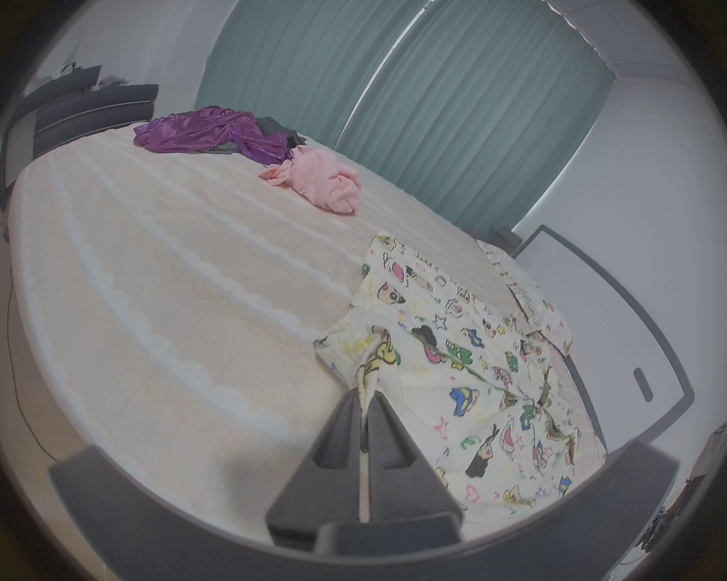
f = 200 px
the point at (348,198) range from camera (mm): 365
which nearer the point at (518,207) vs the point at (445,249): point at (445,249)
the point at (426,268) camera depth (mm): 383
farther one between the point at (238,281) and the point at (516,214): point at (516,214)
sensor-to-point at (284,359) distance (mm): 137
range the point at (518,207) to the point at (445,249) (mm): 1453
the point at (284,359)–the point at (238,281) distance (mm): 85
